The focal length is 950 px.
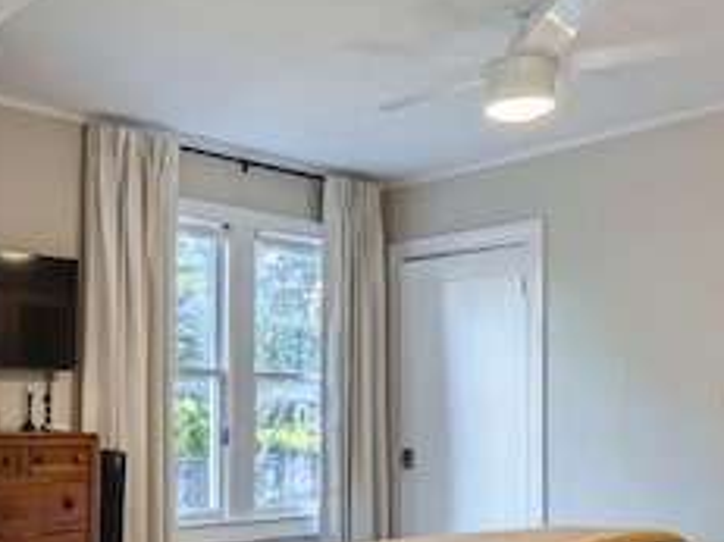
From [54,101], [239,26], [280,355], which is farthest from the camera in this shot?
[280,355]

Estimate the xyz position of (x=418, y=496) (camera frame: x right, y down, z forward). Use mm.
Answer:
(309, 1327, 5687)

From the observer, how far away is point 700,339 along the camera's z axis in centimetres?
476

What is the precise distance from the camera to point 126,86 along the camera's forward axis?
4.13 meters

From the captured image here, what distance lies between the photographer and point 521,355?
5.33 metres

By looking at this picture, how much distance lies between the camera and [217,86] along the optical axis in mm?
4176

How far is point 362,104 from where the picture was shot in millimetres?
4489

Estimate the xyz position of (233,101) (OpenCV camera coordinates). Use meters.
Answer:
(-0.60, -0.75, 4.39)

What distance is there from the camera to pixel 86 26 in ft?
11.4

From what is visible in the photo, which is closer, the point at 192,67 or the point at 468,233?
the point at 192,67

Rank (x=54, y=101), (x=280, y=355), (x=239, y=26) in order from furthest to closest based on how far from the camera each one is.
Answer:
(x=280, y=355) → (x=54, y=101) → (x=239, y=26)

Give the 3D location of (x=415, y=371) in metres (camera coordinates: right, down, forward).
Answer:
(0.28, 0.60, 5.78)

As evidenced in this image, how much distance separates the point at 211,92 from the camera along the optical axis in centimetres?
425

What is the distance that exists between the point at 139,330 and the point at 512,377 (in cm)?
204

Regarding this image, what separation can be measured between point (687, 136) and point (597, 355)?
1066mm

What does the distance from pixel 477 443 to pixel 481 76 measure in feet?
7.11

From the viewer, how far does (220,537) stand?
16.2ft

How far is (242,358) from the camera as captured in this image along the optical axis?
5198mm

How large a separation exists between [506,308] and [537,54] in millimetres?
2356

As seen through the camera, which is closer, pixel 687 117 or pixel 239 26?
pixel 239 26

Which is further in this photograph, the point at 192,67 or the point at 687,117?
the point at 687,117

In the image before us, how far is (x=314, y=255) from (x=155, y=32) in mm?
2341

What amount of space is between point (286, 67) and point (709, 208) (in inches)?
81.4
